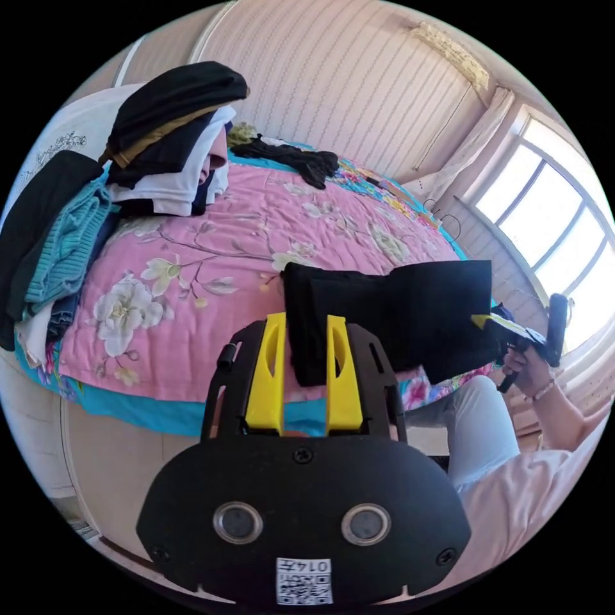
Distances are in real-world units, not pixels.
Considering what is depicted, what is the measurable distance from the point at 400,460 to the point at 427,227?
1215 mm

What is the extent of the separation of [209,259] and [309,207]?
34.1 centimetres

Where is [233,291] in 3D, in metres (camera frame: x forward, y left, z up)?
(0.241, 0.107, 0.032)

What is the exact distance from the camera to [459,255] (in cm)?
84.7

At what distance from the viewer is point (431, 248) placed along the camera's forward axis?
0.660 meters

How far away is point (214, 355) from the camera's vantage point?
0.644 feet

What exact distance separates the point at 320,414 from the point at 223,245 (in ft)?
1.011

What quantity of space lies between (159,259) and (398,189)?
1.719 metres

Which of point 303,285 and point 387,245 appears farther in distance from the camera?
point 387,245

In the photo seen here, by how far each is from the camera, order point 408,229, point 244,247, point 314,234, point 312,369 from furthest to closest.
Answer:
point 408,229 → point 314,234 → point 244,247 → point 312,369

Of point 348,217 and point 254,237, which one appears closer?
point 254,237

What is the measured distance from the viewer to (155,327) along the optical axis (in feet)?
0.574

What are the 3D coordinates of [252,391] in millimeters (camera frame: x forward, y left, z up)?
(71, 24, -34)

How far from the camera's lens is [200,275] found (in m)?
0.232

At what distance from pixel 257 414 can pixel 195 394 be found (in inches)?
6.71

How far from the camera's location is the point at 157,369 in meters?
0.162

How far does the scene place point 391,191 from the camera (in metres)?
1.039

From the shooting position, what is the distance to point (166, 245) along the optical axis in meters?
0.231

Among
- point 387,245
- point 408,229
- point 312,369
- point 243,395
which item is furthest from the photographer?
point 408,229

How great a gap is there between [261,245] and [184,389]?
0.256 m

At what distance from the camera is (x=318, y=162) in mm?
669

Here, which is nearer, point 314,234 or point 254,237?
point 254,237

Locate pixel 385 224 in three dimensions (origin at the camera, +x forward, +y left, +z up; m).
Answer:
(0.585, -0.281, 0.329)
